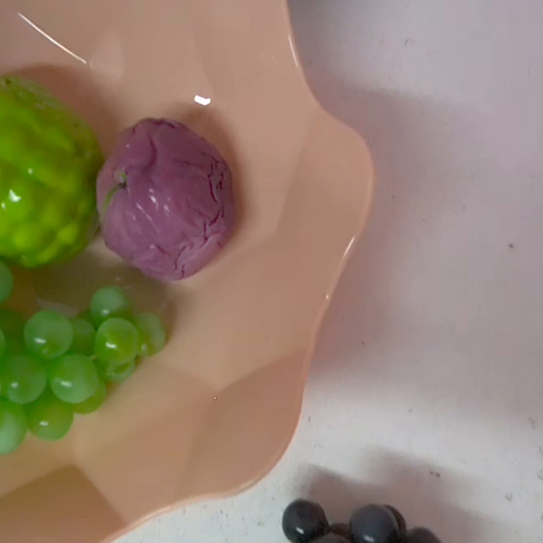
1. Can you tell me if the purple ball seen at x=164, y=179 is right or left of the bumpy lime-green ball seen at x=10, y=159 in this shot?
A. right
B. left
A
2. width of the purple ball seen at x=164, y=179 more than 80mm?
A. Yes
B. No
B
